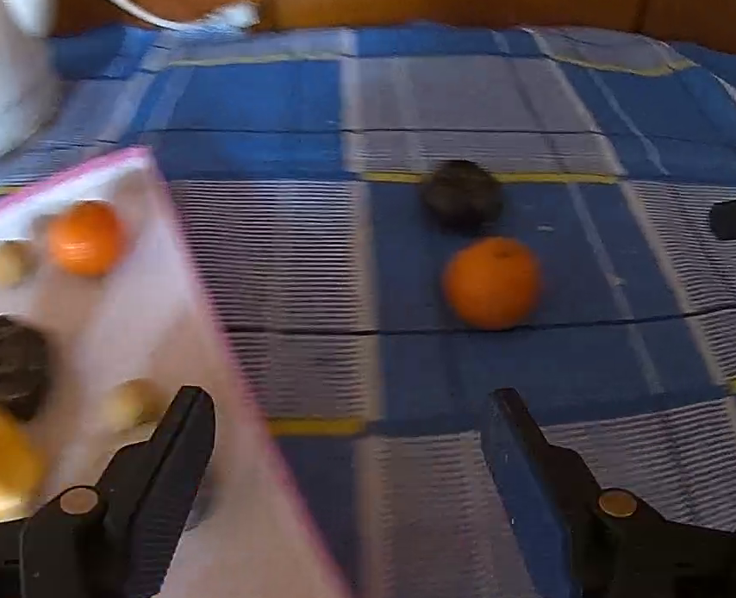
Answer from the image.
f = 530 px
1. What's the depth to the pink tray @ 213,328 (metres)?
roughly 0.197 m
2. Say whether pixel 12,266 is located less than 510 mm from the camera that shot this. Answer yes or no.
yes
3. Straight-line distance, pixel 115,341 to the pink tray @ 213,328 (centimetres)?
roughly 6.3 cm
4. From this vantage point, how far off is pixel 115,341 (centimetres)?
roughly 22.3 cm
